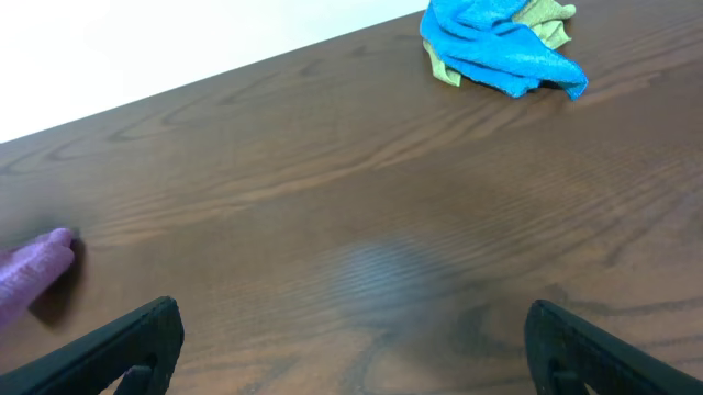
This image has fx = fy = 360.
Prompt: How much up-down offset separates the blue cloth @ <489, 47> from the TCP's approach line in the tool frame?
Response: Up 0.057 m

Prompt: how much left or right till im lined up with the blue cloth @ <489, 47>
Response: Right 0.167 m

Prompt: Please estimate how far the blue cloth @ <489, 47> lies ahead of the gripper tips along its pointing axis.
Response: Approx. 0.393 m

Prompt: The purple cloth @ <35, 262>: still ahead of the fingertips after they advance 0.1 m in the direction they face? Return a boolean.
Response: True

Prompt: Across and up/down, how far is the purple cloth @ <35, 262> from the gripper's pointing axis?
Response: Left 0.331 m, down 0.147 m

